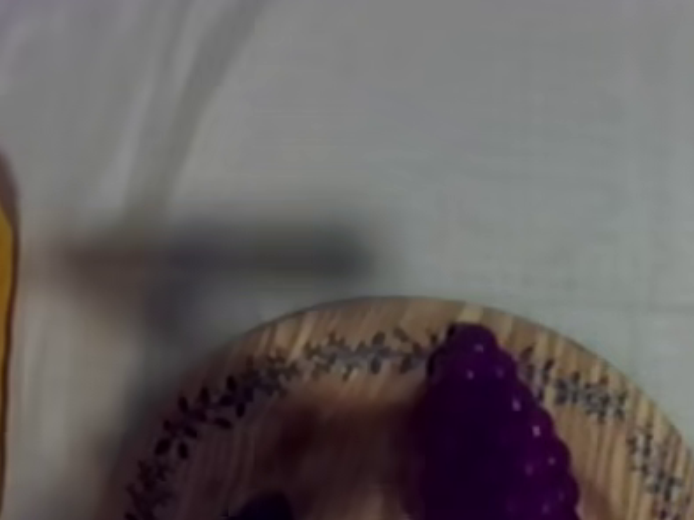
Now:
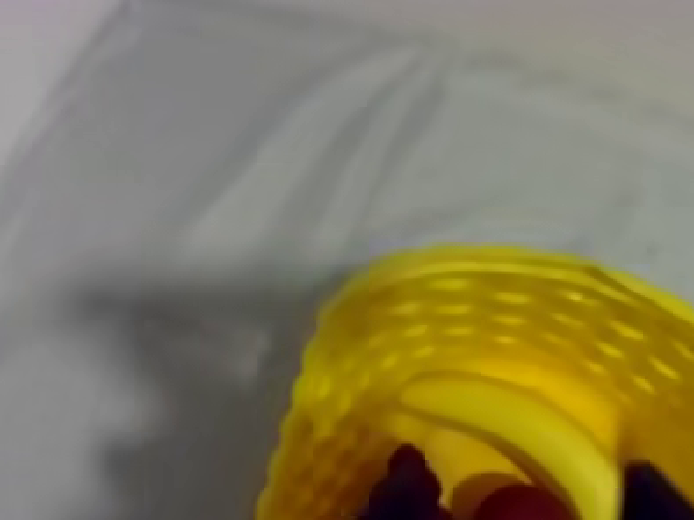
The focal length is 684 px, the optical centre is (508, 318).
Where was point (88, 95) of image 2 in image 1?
out of view
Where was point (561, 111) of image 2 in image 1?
out of view
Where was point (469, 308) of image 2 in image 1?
out of view
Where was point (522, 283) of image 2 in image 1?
out of view
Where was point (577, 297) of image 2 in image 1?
out of view
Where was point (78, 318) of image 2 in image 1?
out of view
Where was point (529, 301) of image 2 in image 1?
out of view
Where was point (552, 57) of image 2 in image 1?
out of view
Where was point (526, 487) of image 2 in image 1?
out of view
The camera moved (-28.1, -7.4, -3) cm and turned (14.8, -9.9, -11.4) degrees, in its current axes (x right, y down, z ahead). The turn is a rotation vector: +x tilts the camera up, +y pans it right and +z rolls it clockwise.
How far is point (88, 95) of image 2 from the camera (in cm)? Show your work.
Match in image 1: out of view, so can't triangulate
Depth by eye ≈ 41.7 cm
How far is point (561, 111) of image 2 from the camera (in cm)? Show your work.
Match in image 1: out of view, so can't triangulate
Depth by eye ≈ 45.6 cm
